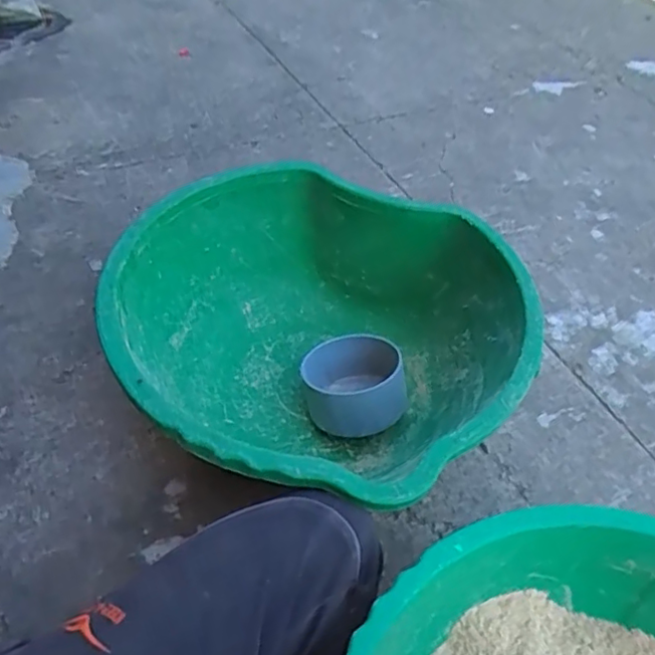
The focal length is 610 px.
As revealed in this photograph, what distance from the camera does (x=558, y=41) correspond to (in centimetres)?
163.1

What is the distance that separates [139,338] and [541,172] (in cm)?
89.1

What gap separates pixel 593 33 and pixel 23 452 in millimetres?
1814

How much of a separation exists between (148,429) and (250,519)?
0.320 m

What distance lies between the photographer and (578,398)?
0.828 m

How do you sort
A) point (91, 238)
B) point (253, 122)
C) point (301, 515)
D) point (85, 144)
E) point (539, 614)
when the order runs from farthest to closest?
point (253, 122) → point (85, 144) → point (91, 238) → point (539, 614) → point (301, 515)

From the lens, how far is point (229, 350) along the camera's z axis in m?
0.822

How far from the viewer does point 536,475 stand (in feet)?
2.428

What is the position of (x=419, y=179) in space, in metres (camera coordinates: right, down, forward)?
(0.174, -0.281, 1.152)

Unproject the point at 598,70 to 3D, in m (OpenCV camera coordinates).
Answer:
(0.703, -0.667, 1.580)

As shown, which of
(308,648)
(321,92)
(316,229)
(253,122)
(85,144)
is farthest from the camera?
(321,92)

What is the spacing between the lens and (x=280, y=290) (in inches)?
34.22

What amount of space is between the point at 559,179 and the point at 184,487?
929mm

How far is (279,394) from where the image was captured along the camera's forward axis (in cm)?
78.9

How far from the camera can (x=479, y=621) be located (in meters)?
0.534

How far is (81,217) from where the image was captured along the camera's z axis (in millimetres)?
1003

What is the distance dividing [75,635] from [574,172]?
1167 mm

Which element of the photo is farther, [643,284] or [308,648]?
[643,284]

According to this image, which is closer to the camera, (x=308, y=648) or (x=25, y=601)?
(x=308, y=648)

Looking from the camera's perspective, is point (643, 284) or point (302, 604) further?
point (643, 284)

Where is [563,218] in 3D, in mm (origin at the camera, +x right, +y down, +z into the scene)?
(430, -199, 1111)

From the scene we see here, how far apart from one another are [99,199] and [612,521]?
90.9 cm

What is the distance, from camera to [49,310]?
86.5cm
